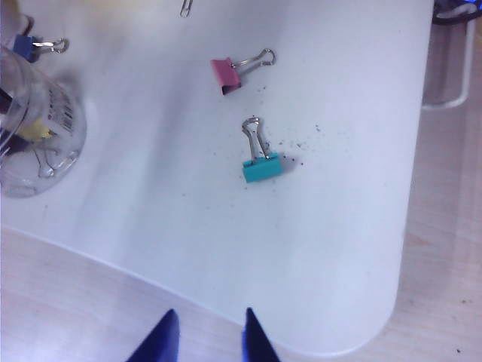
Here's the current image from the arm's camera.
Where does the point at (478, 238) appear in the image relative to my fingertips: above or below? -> above
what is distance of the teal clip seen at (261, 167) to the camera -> ~229 millimeters
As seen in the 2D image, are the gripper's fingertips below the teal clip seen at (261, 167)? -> yes
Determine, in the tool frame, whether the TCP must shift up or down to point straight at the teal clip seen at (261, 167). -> down
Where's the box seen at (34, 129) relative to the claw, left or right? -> left
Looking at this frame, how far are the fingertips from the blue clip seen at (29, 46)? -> ~326 millimeters
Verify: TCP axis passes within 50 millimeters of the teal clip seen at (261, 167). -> yes
